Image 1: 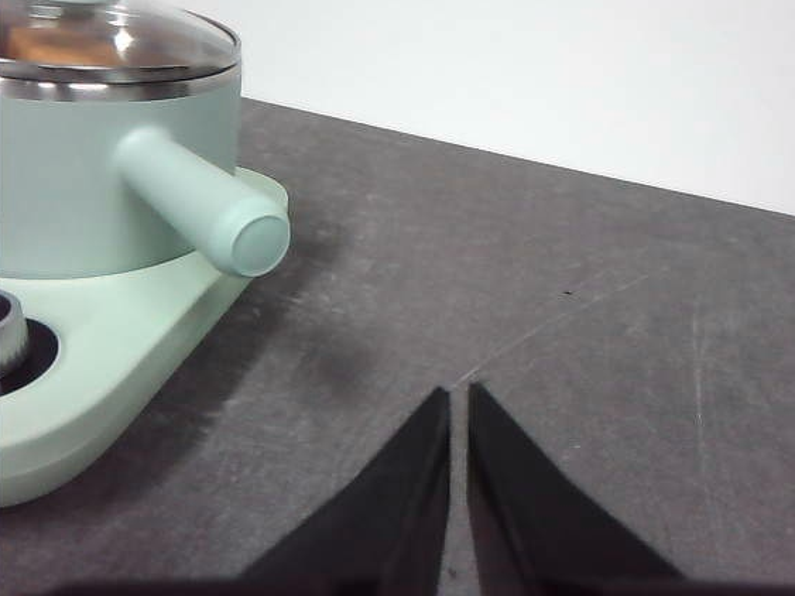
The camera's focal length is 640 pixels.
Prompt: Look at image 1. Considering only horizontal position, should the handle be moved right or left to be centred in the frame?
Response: right

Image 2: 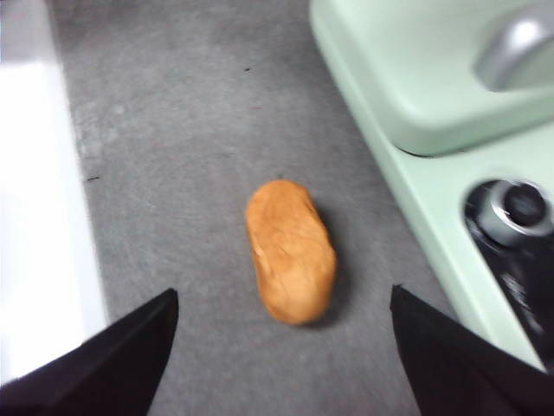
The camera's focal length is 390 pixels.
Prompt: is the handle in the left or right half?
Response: right

